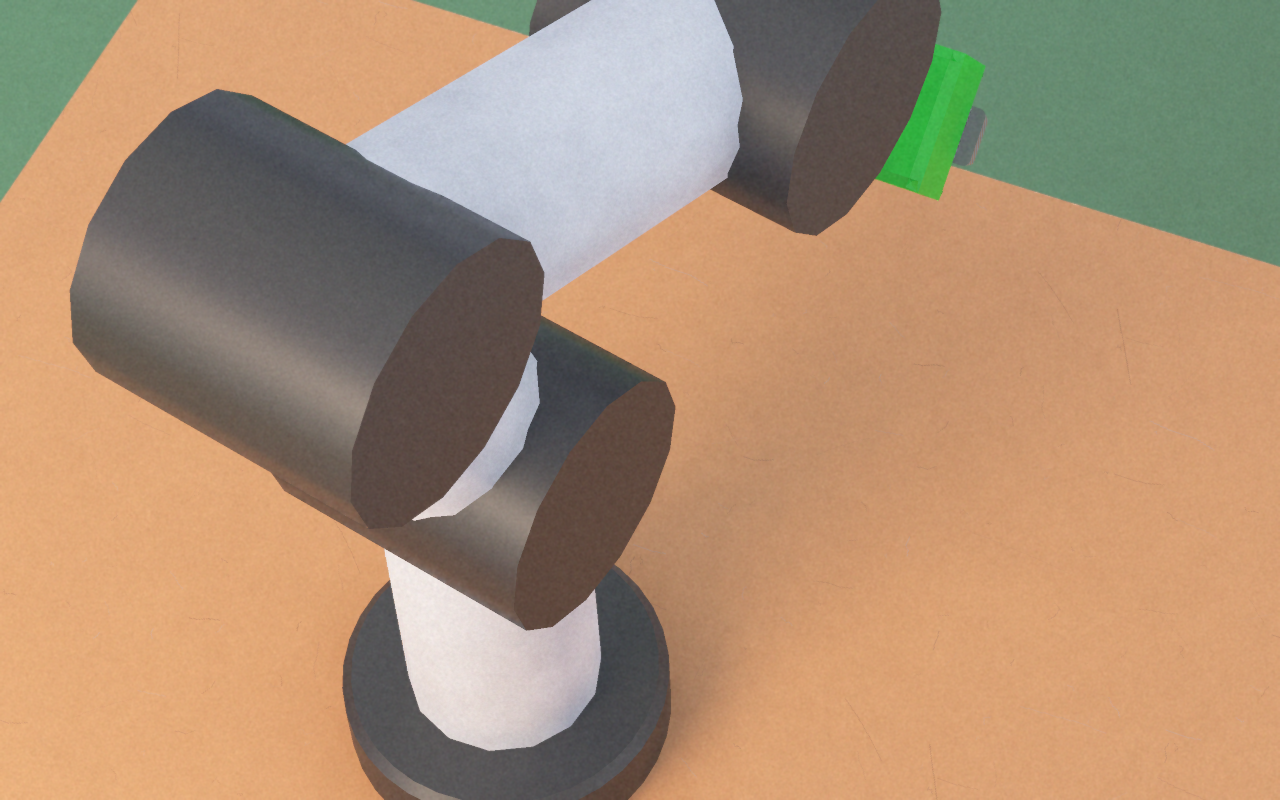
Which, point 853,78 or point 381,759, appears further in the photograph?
point 381,759

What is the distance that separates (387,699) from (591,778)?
8.9cm

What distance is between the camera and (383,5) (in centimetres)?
154.3

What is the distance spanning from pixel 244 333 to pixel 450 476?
0.094m

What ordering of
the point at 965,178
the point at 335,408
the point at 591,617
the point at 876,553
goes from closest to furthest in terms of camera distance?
the point at 335,408 < the point at 591,617 < the point at 876,553 < the point at 965,178

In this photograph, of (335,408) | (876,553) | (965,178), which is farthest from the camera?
(965,178)

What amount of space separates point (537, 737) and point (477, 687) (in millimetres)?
49

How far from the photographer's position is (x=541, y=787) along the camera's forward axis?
49.71 inches

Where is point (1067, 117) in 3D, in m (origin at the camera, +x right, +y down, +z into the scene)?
(0.301, -0.199, 2.292)

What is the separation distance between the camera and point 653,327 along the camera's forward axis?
56.28 inches

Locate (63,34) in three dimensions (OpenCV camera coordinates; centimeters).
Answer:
(-42.0, -26.6, 237.1)

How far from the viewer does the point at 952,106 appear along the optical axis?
126.2cm

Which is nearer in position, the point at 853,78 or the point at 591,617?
the point at 853,78

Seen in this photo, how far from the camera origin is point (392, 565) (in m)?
1.195

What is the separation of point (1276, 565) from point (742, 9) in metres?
0.402

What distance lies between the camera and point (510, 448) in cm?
109.4

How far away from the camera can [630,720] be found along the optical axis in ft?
4.193

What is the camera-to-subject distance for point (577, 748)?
1272mm

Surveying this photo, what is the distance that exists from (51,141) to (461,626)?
42.1 centimetres

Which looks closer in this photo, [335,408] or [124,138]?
[335,408]

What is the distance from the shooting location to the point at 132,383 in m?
1.003

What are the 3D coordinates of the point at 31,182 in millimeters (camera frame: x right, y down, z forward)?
(-278, -100, 1489)

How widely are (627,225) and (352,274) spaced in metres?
0.136
